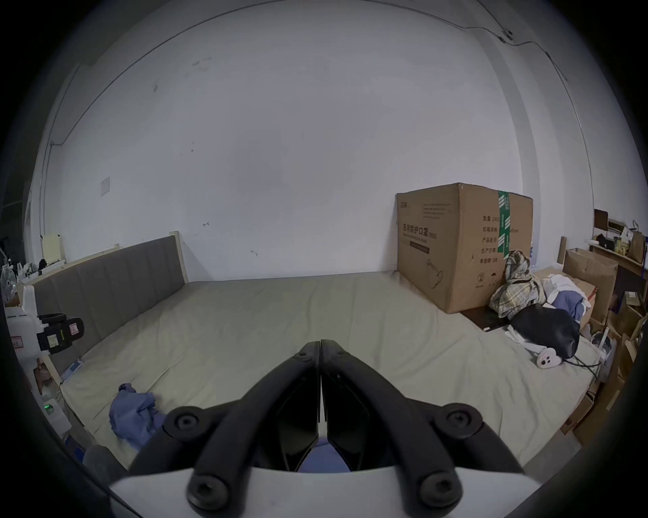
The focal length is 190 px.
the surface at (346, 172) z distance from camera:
107 centimetres
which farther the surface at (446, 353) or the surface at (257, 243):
the surface at (257, 243)
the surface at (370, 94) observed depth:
93 centimetres
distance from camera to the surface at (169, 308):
77 centimetres
